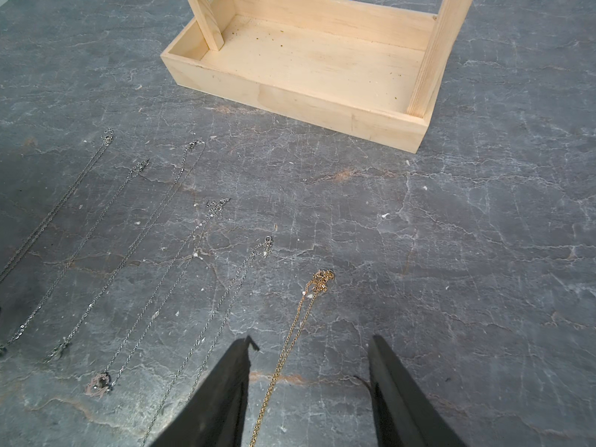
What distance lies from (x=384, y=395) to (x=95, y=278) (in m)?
0.265

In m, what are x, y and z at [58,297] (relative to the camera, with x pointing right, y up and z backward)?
(-0.215, -0.061, -0.236)

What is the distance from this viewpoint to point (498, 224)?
21.3cm

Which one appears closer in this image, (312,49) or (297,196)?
(297,196)

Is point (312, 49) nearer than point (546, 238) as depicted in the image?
No

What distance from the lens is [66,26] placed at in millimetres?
413

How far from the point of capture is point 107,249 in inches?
9.81

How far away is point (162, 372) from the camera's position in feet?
0.664

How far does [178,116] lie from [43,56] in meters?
0.277

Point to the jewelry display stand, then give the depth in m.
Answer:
[316, 65], 0.310 m

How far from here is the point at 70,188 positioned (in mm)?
283

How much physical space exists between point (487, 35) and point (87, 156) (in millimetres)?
509

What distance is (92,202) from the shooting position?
10.70 inches

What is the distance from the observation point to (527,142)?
23.9 cm

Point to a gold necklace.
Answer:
[298,329]

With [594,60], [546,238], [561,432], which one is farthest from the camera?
[594,60]

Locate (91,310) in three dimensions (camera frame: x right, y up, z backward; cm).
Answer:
(-17.9, -7.0, -22.8)

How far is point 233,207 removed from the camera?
250 millimetres

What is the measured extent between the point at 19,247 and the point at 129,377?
0.180 meters
